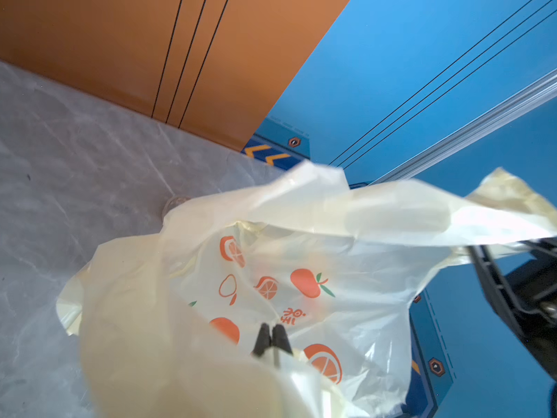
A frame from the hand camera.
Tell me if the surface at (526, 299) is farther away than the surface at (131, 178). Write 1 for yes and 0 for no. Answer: 0
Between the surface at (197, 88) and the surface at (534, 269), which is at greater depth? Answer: The surface at (197, 88).
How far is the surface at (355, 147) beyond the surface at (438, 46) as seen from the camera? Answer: About 27.1 cm.
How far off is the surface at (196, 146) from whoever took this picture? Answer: About 67.6 cm.
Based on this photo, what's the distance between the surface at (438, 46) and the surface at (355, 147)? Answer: About 32.8 cm.
